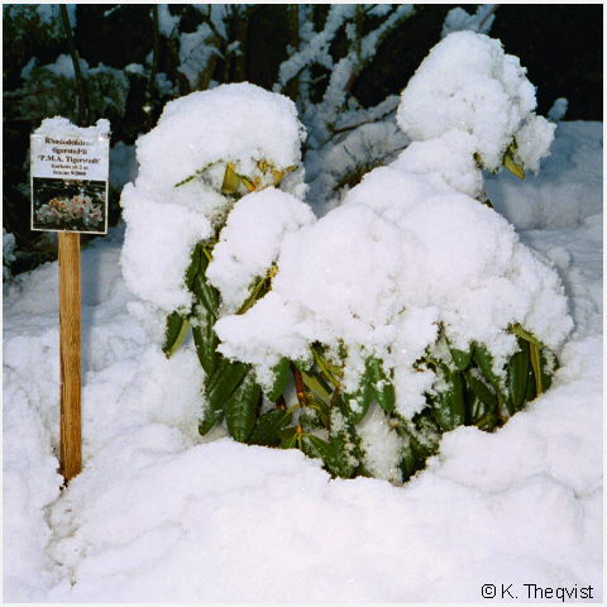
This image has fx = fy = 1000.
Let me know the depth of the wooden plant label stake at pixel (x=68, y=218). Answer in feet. That's 6.0 feet.
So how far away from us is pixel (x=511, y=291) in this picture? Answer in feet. I'd say 5.5 feet.
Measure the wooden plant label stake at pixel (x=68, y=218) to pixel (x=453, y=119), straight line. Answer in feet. roughly 2.4 feet
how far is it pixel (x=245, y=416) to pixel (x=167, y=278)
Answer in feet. 0.9 feet or so.
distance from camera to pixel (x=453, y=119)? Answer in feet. Its depth is about 6.0 feet.
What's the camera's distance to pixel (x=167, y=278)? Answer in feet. Around 5.6 feet.
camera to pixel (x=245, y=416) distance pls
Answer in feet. 5.8 feet or so.
